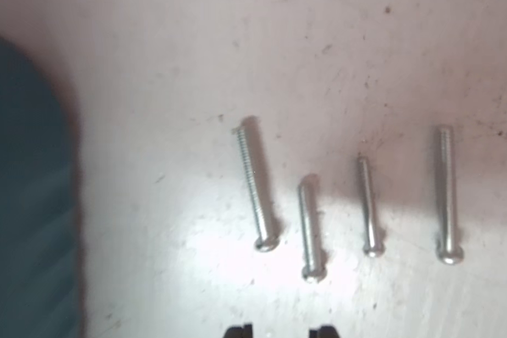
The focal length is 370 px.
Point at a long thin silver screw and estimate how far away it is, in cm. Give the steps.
Pixel: (450, 252)
Opposite edges: (450, 126), (450, 264)
Apparent size = 264 - 126 = 138 px
Physical size ≈ 4.4 cm
Depth = focal length * physical size / apparent size = 370 * 4.4 / 138 = 11.8 cm
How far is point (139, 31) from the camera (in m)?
0.131
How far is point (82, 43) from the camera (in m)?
0.135
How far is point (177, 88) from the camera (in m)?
0.133
